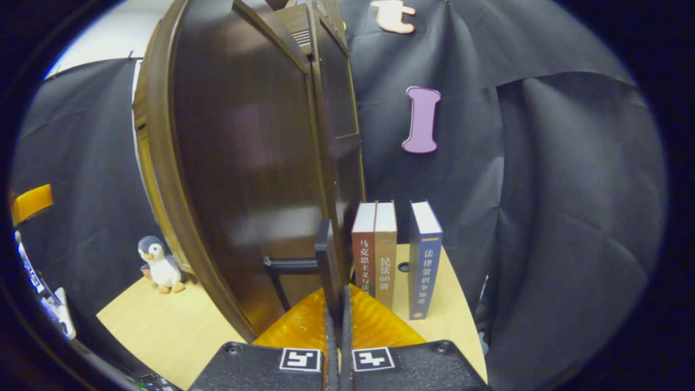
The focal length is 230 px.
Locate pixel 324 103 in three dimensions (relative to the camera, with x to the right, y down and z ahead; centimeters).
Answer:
(-3.3, -15.7, 30.3)

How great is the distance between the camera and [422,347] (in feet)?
0.197

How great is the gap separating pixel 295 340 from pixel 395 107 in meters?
0.875

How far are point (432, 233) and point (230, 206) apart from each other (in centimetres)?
31.9

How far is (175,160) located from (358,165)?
523 mm

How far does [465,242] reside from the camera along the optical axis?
35.86 inches

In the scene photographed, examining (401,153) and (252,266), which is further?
(401,153)

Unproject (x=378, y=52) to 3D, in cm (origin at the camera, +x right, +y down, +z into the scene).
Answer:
(13.5, -66.1, 71.1)

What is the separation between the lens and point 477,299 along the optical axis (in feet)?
3.152

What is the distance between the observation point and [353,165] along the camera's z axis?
499mm

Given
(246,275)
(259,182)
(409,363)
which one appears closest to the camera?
(409,363)

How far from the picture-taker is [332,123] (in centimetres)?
34.3

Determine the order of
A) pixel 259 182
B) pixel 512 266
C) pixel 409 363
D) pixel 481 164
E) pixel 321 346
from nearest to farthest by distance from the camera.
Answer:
pixel 409 363 < pixel 321 346 < pixel 259 182 < pixel 512 266 < pixel 481 164

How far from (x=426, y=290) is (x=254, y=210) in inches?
15.81

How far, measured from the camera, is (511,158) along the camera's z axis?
68.2 cm

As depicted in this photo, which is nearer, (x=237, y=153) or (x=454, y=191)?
(x=237, y=153)

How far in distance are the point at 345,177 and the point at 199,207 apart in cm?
33.7

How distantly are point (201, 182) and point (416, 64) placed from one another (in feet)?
3.093

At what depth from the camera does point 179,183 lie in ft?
0.230

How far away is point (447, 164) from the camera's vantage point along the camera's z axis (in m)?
0.846

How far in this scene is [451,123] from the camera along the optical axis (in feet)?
2.589

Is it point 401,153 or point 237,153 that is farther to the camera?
point 401,153

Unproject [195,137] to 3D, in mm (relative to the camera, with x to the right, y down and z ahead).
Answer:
(-68, -30, 78)
